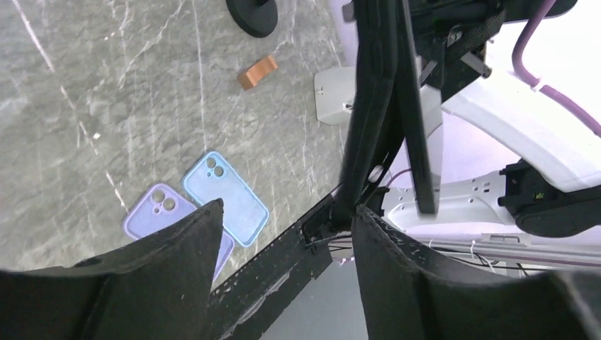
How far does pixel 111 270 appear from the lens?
0.218 ft

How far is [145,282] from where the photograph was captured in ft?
0.246

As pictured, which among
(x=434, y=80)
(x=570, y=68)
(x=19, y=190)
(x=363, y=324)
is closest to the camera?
(x=434, y=80)

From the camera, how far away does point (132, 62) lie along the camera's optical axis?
1.277ft

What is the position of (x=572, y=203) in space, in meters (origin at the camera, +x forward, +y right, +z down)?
(0.324, 0.292, 0.034)

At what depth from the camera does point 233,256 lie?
18.69 inches

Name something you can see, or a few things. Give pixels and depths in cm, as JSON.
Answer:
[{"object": "slab", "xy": [258, 72], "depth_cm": 52.4}]

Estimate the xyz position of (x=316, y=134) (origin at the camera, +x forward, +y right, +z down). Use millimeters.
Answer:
(651, 35, -80)

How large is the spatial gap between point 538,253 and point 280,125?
2.165 ft

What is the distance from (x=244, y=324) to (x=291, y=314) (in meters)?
0.106

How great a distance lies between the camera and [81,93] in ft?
1.136

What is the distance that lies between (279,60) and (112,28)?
0.290 metres

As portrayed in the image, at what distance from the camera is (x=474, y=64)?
0.823ft

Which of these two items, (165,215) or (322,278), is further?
(322,278)

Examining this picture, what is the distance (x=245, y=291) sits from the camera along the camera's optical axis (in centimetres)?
48.4

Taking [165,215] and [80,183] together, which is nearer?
[80,183]

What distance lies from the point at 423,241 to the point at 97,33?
2.848 ft

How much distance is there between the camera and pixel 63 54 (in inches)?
13.24
